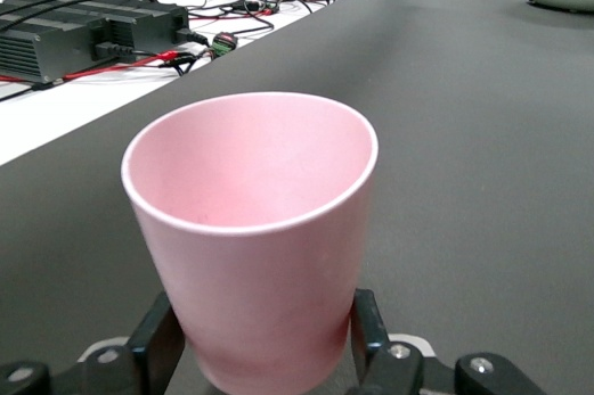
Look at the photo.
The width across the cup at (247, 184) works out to 57 mm.
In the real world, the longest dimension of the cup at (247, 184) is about 96 mm.
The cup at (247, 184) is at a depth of 161 mm.
